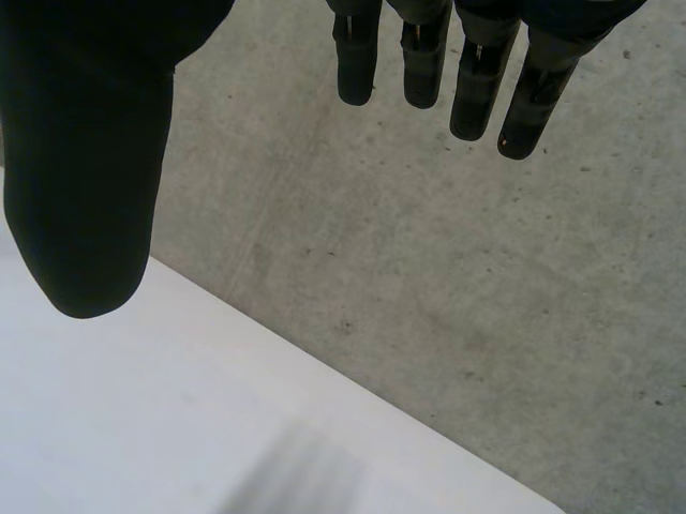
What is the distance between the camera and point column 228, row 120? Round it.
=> Approximately 70 centimeters.
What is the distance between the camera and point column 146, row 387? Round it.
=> Approximately 45 centimeters.
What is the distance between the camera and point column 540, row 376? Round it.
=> Approximately 61 centimeters.
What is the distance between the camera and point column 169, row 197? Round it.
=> Approximately 74 centimeters.
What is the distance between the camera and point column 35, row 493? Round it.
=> Approximately 30 centimeters.
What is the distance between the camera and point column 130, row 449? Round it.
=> Approximately 37 centimeters.
